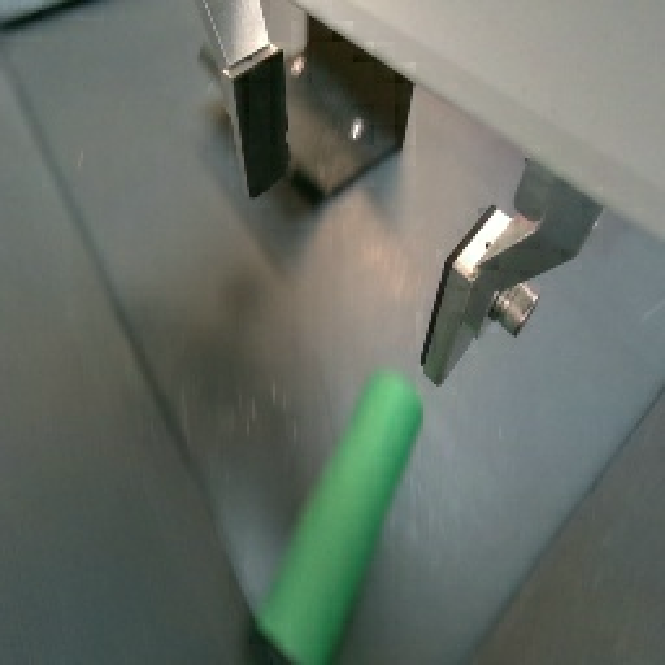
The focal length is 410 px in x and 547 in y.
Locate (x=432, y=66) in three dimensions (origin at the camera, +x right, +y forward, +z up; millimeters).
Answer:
(20, 74, 37)

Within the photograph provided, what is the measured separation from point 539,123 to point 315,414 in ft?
0.565

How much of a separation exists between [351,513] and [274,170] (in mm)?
115

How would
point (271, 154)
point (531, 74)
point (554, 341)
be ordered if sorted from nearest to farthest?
point (531, 74)
point (271, 154)
point (554, 341)

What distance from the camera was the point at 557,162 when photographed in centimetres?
6.5

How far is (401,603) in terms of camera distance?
0.605 ft

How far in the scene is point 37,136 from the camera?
12.02 inches

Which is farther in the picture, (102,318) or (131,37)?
(131,37)

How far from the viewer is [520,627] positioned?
168mm

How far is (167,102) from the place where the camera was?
0.329 meters

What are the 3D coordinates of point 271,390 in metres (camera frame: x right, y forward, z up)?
(-0.030, 0.227, -0.025)

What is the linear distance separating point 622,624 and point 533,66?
164 millimetres

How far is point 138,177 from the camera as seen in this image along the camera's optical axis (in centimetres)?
29.1

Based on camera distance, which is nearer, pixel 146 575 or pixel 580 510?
pixel 146 575

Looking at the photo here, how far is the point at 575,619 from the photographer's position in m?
0.160

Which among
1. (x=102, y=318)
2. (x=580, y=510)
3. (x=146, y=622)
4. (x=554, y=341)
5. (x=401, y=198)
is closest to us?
(x=146, y=622)

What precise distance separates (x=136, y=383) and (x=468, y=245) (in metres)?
0.173

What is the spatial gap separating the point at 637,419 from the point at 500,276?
0.189m

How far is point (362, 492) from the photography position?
174 mm

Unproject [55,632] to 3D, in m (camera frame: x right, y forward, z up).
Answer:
(-0.083, 0.124, -0.070)

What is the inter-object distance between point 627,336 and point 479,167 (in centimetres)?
13.4

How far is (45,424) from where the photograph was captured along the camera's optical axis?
0.533ft

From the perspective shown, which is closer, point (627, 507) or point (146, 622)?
point (146, 622)
